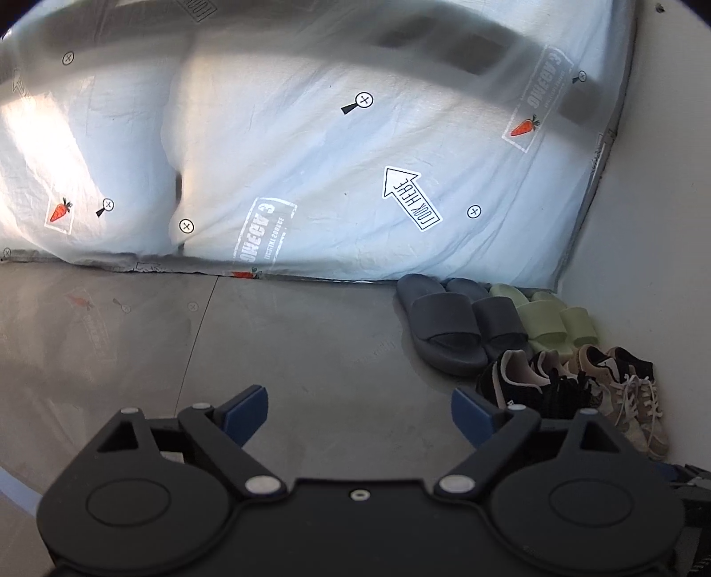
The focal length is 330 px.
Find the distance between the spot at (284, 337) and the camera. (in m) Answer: It's 0.492 m away.
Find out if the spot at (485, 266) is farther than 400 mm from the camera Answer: Yes
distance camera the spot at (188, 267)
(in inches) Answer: Maybe 22.6 in.
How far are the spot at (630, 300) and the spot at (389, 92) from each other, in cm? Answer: roughly 63.5 cm
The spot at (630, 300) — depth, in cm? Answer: The camera is 53.7 cm from the spot at (630, 300).
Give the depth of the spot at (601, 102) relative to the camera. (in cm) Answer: Roughly 47.8 cm.
